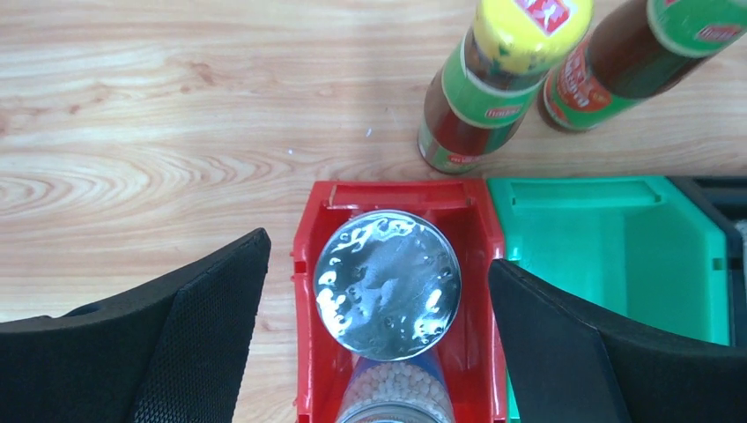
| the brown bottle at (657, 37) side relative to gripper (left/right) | right |
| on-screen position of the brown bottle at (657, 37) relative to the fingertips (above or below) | above |
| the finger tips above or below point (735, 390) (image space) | above |
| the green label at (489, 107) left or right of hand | right |
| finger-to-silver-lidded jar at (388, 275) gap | 9 millimetres |
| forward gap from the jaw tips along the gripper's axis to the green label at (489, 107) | 50 millimetres |
